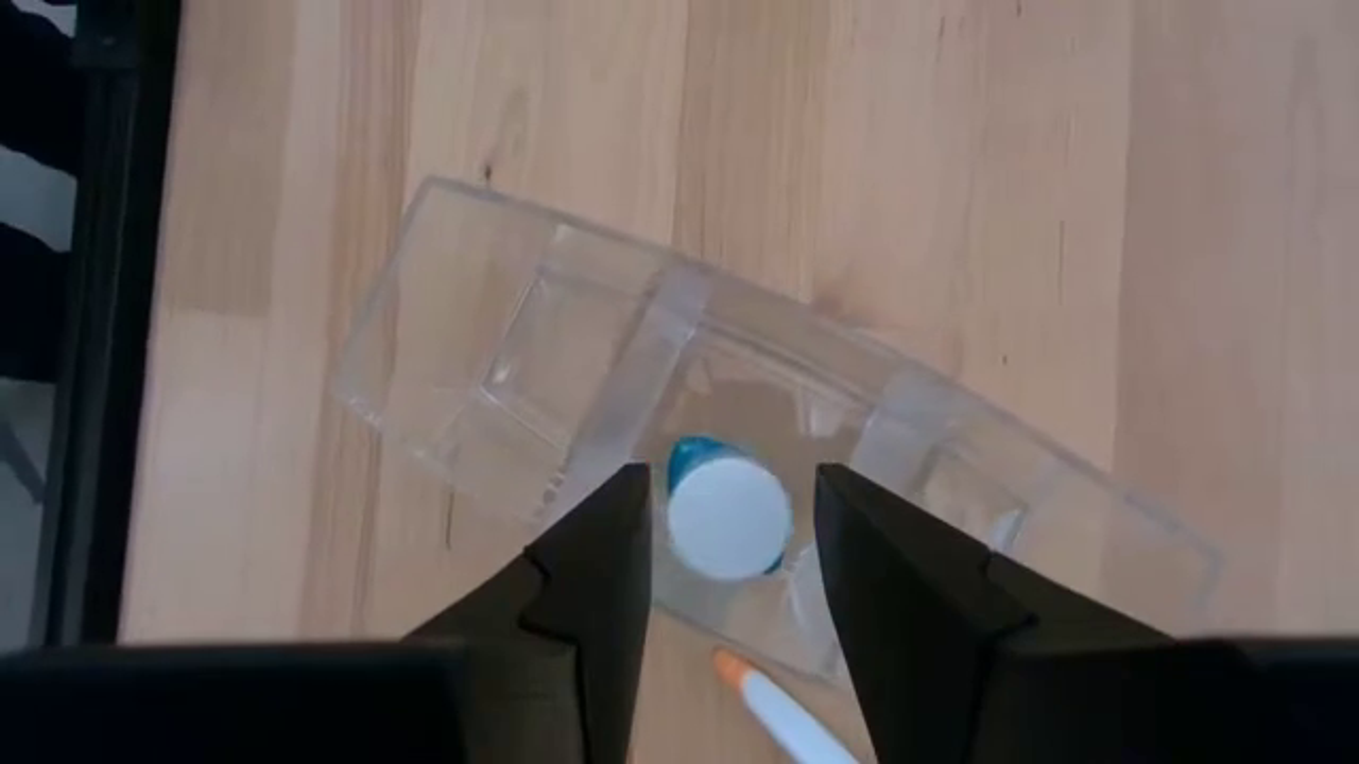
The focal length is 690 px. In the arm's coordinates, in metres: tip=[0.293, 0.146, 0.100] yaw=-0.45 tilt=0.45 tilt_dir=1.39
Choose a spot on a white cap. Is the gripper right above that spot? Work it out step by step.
White cap: at (729, 516)
Going straight down, the gripper lands at: (743, 494)
Gap right in the picture: about -0.002 m
Gap up in the picture: about -0.002 m
Picture right, in the arm's axes = (cos(yaw), sin(yaw)) = (cos(-0.45), sin(-0.45)) = (0.900, -0.435)
Picture up, in the arm's axes = (-sin(yaw), cos(yaw)) = (0.435, 0.900)
Move = gap right * picture right + gap up * picture up = -0.002 * (0.900, -0.435) + (-0.002) * (0.435, 0.900) = (-0.003, -0.001) m
Goal = tip + move = (0.293, 0.146) + (-0.003, -0.001) = (0.290, 0.145) m
Length of the move = sqrt((-0.003)^2 + (-0.001)^2) = 0.003 m
Lined up (within 0.02 m)? 0.003 < 0.02, so yes
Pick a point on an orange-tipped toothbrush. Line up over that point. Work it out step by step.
Orange-tipped toothbrush: at (769, 707)
Going straight down, the gripper lands at: (743, 494)
Gap right in the picture: about 0.003 m
Gap up in the picture: about -0.077 m
Picture right, in the arm's axes = (cos(yaw), sin(yaw)) = (cos(-0.45), sin(-0.45)) = (0.900, -0.435)
Picture up, in the arm's axes = (-sin(yaw), cos(yaw)) = (0.435, 0.900)
Move = gap right * picture right + gap up * picture up = 0.003 * (0.900, -0.435) + (-0.077) * (0.435, 0.900) = (-0.031, -0.071) m
Goal = tip + move = (0.293, 0.146) + (-0.031, -0.071) = (0.262, 0.075) m
Length of the move = sqrt((-0.031)^2 + (-0.071)^2) = 0.077 m
Lined up before moving (within 0.02 m)? 0.077 >= 0.02, so no
